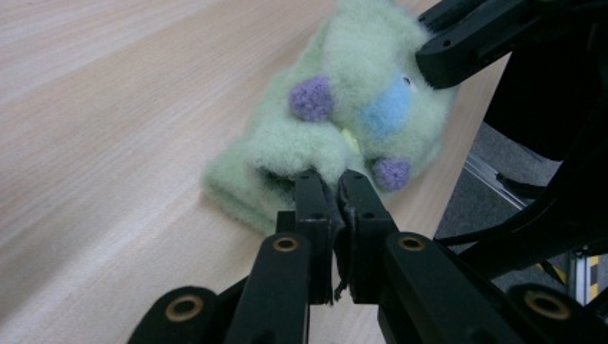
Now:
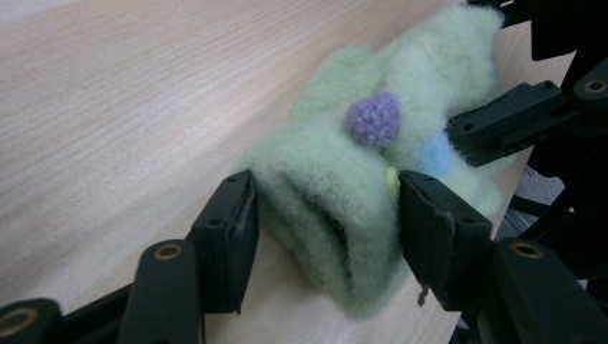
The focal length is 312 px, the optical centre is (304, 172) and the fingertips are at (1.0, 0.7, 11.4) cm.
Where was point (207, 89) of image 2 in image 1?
[178, 116]
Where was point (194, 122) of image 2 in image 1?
[167, 144]
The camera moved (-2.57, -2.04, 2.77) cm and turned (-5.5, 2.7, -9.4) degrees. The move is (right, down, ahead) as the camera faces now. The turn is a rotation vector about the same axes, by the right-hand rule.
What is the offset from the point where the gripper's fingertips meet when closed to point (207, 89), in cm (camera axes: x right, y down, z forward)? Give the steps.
Same point in image 1: (178, 116)
Lens distortion: small
Corrected for the turn = (178, 116) rotated by (5.5, -2.7, 9.4) degrees = (171, 61)
Shift in x = 171 − 207 = -36 px
Pixels from centre = 171 − 304 = -133 px
Depth = (focal length × move right − pixels from centre × move ahead) / shift = (312 × (-2.57) − (-133) × 2.77) / (-36) = (-801.84 − (-368.41)) / (-36) = -433.43 / (-36) = 12.0 cm
Right of the camera = (x − centre x) × depth / focal length = (207 − 304) × 12.0 / 312 = -3.7 cm
Down from the camera = (y − centre y) × depth / focal length = (89 − 172) × 12.0 / 312 = -3.2 cm
From the fingertips = (right, down, depth) − fingertips = (-3.7, -3.2, 12.0) − (1.0, 0.7, 11.4) = (-4.7, -3.9, 0.6) cm
Between the fingers? no
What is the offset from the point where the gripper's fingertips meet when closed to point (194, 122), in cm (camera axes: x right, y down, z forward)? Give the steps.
Same point in image 1: (167, 144)
Lens distortion: small
Corrected for the turn = (167, 144) rotated by (5.5, -2.7, 9.4) degrees = (156, 88)
Shift in x = 156 − 194 = -38 px
Pixels from centre = 156 − 304 = -148 px
Depth = (focal length × move right − pixels from centre × move ahead) / shift = (312 × (-2.57) − (-148) × 2.77) / (-38) = (-801.84 − (-409.96)) / (-38) = -391.88 / (-38) = 10.3 cm
Right of the camera = (x − centre x) × depth / focal length = (194 − 304) × 10.3 / 312 = -3.6 cm
Down from the camera = (y − centre y) × depth / focal length = (122 − 172) × 10.3 / 312 = -1.7 cm
From the fingertips = (right, down, depth) − fingertips = (-3.6, -1.7, 10.3) − (1.0, 0.7, 11.4) = (-4.6, -2.4, -1.1) cm
Between the fingers? no
